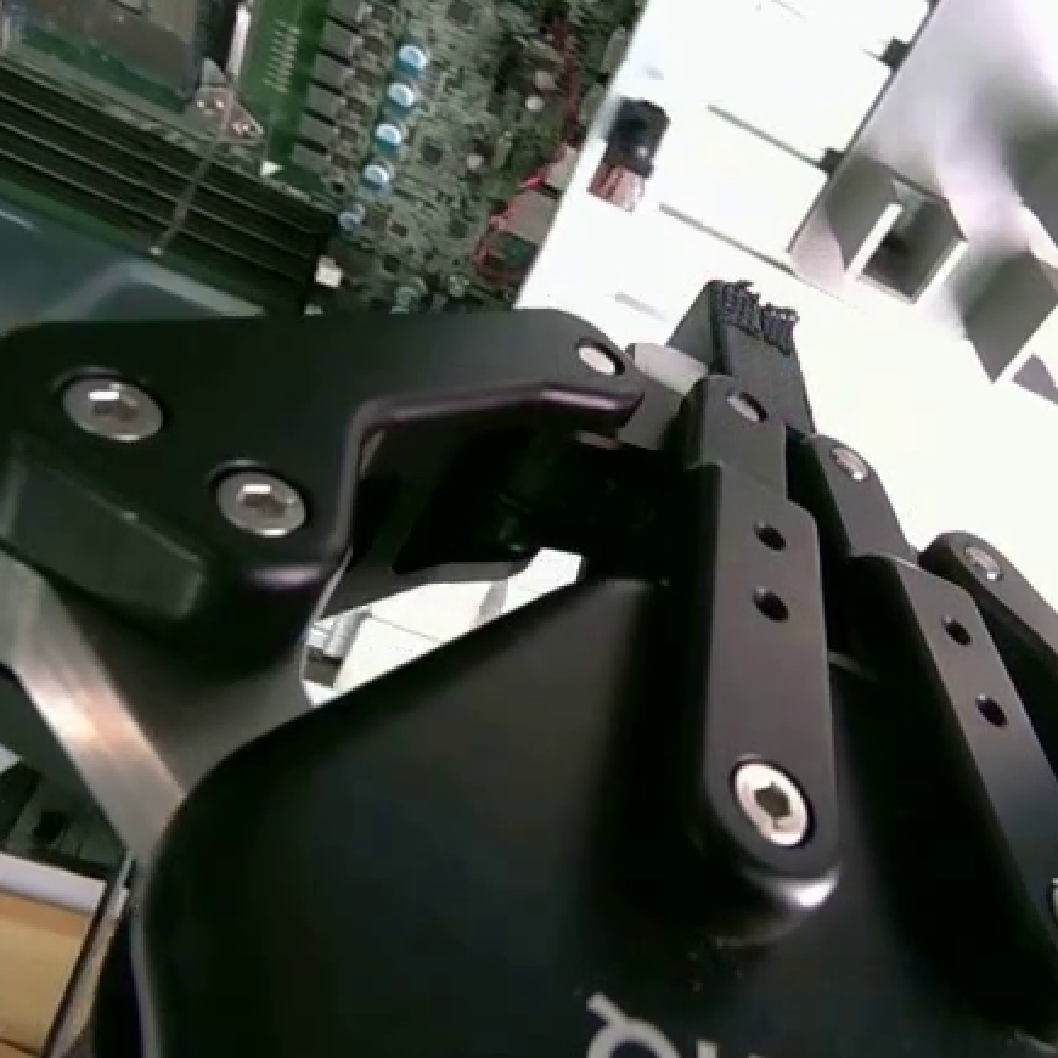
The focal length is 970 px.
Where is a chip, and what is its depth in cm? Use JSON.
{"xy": [120, 3], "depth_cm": 29.8}
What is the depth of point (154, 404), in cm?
7.7
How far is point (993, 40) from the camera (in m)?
0.309
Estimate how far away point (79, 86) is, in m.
0.316
